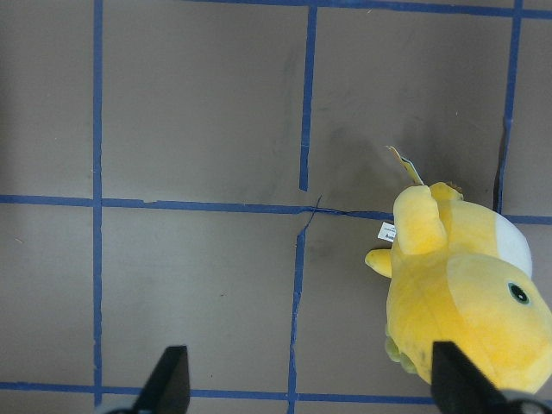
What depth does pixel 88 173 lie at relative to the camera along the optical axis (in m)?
0.467

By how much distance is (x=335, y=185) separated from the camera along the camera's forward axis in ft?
1.543

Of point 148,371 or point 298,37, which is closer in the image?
point 298,37

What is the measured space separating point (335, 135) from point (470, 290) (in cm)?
24.2

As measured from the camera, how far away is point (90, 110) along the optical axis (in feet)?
1.509

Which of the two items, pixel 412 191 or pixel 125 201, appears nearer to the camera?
pixel 412 191

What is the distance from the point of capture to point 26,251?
0.476m

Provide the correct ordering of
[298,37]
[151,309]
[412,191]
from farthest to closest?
[151,309], [298,37], [412,191]

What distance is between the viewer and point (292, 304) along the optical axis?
484 millimetres

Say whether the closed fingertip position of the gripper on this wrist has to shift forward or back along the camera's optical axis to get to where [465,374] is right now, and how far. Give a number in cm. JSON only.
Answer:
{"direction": "back", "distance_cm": 4.0}

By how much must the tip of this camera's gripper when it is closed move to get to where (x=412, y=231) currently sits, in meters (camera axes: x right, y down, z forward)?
(0.103, -0.038, 0.180)

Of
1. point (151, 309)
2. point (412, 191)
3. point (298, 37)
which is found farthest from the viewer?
point (151, 309)

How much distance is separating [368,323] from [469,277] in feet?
0.726

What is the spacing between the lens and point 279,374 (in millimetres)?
493

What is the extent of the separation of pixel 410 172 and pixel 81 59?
394 mm

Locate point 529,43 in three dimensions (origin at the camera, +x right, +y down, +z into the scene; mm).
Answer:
(288, -189, 455)

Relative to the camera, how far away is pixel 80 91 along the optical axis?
458 mm

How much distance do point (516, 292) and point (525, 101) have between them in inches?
11.20

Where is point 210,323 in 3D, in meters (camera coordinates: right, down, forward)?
(-0.080, 0.139, 0.486)

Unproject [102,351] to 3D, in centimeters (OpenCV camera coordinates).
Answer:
(-21.4, 17.5, 48.9)

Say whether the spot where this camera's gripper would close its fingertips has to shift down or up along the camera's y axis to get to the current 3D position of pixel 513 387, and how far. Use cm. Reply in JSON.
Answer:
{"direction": "down", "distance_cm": 5.9}

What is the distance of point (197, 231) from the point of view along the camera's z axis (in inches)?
18.69

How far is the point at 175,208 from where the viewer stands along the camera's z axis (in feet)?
1.548

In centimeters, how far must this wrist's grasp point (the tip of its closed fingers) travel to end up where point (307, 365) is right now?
35.9

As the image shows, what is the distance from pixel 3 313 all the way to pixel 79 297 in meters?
0.096

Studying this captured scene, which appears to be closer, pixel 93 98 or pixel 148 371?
pixel 93 98

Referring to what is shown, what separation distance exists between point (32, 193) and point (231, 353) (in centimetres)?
30.3
